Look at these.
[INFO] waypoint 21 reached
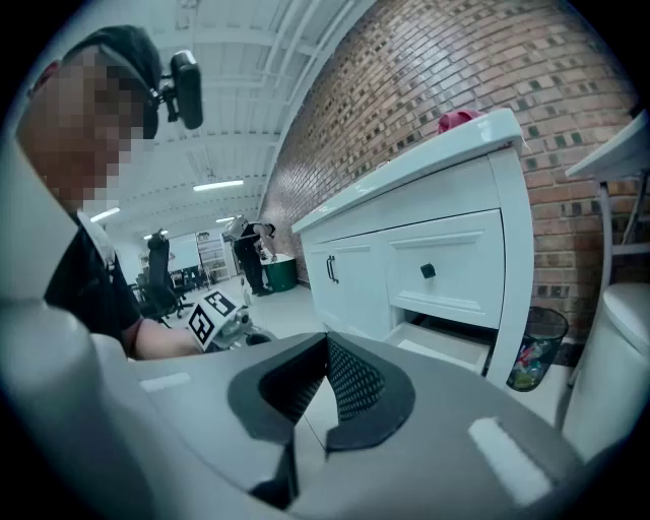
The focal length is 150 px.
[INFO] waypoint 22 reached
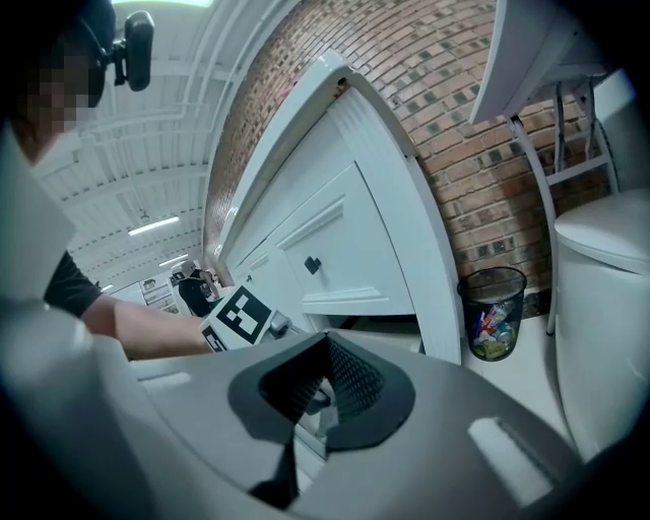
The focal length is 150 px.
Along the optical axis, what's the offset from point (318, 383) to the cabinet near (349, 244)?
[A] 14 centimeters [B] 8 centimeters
A

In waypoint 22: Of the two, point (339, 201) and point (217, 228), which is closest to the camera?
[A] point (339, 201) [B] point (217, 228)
A

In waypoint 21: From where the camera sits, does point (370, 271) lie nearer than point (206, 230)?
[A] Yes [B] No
A

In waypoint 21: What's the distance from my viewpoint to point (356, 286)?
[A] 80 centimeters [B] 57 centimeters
B

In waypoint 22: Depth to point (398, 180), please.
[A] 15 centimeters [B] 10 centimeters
A

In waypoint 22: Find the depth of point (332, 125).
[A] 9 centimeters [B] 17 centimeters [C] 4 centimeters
B

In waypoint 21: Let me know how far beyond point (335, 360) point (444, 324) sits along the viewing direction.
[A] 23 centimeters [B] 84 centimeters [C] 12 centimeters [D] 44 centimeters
D

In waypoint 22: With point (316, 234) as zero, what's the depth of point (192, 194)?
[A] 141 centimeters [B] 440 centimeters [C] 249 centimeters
C

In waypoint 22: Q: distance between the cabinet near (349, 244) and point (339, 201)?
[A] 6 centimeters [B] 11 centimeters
A

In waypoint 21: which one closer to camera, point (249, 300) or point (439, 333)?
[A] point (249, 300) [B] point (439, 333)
B

